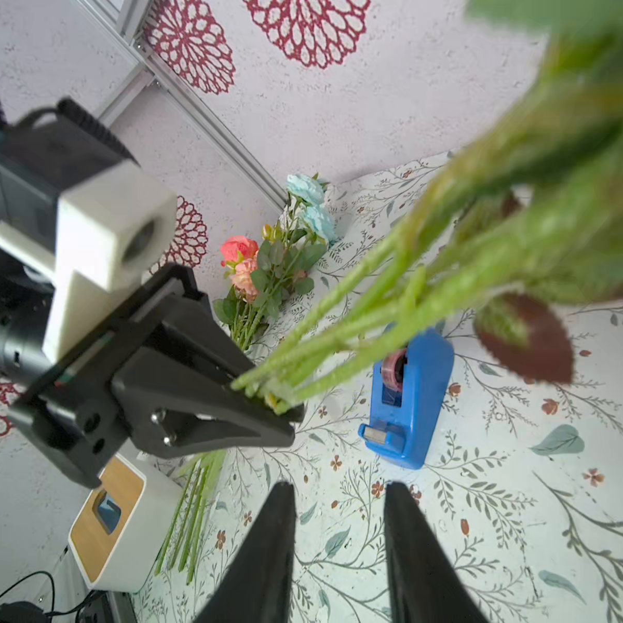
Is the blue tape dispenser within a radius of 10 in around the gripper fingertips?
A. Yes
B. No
A.
